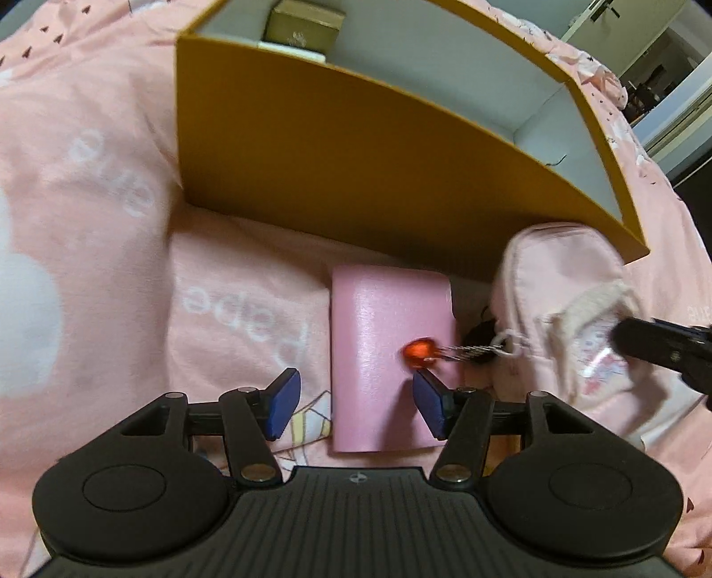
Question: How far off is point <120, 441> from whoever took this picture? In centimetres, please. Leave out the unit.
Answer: 5.7

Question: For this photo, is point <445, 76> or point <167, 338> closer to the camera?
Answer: point <167, 338>

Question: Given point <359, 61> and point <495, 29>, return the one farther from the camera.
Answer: point <359, 61>

